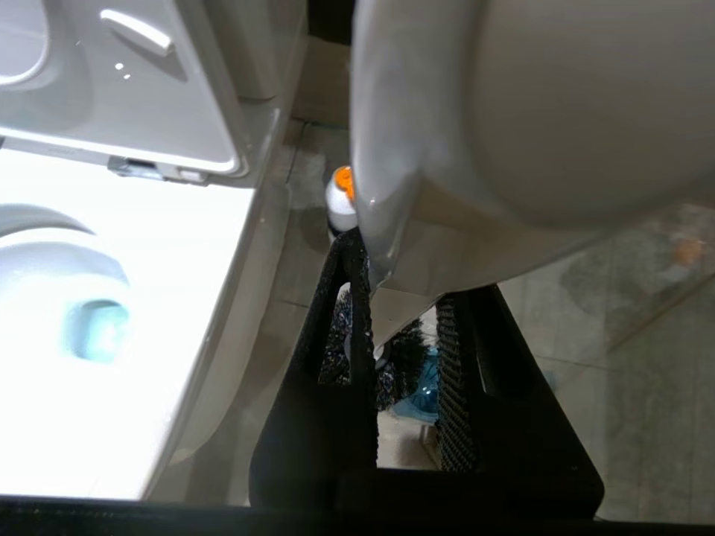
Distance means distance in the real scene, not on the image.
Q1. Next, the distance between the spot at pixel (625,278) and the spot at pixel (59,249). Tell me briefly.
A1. My estimate is 905mm.

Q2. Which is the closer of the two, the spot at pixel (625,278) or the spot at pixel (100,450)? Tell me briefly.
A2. The spot at pixel (100,450) is the nearer one.

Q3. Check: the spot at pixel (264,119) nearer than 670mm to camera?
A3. yes

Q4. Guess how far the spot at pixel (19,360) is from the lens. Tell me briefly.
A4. 576mm from the camera.

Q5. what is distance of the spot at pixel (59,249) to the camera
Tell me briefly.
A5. Depth: 535mm.

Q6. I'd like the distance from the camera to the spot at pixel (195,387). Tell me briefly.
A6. 448mm.

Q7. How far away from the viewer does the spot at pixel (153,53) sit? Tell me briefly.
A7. 325mm from the camera.

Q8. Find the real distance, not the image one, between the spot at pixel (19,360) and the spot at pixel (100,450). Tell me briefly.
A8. It's about 152mm.

